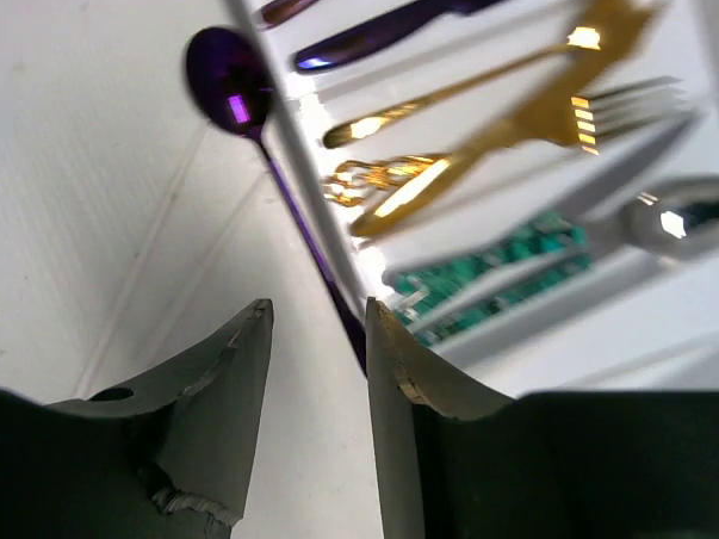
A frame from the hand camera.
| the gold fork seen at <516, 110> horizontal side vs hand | Right |
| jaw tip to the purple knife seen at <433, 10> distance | 19.6cm |
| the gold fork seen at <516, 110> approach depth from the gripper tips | 15.6cm |
